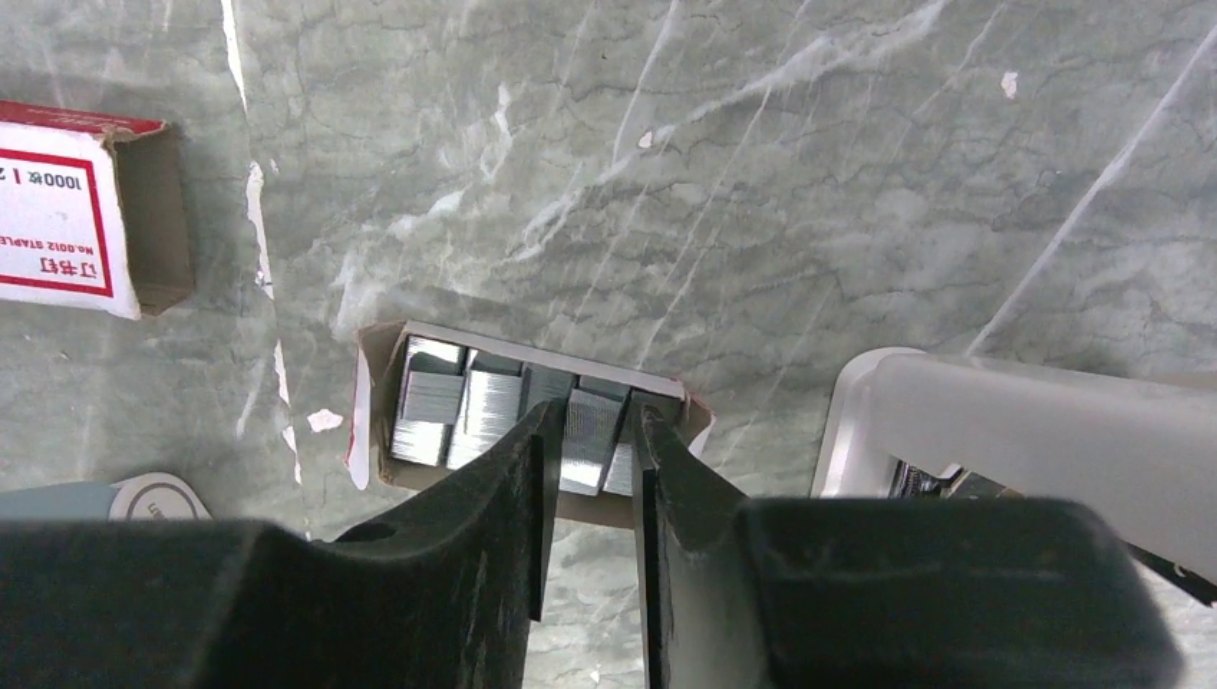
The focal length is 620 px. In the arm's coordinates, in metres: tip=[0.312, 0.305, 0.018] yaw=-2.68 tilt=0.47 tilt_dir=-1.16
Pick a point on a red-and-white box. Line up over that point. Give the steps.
Red-and-white box: at (95, 243)
Spot straight below the gripper: (596, 410)
Offset right in the picture ≈ -0.097 m
Offset up in the picture ≈ 0.046 m
Picture right, in the arm's axes = (cos(yaw), sin(yaw)) = (cos(-2.68), sin(-2.68)) = (-0.895, -0.445)
Picture up, in the arm's axes = (-sin(yaw), cos(yaw)) = (0.445, -0.895)
Move = offset right × picture right + offset up × picture up = -0.097 × (-0.895, -0.445) + 0.046 × (0.445, -0.895) = (0.107, 0.002) m
Target = tip + move = (0.312, 0.305) + (0.107, 0.002) = (0.419, 0.307) m
Distance to move = √(0.107² + 0.002²) = 0.107 m
Lined up before moving (within 0.02 m)? 0.107 ≥ 0.02, so no
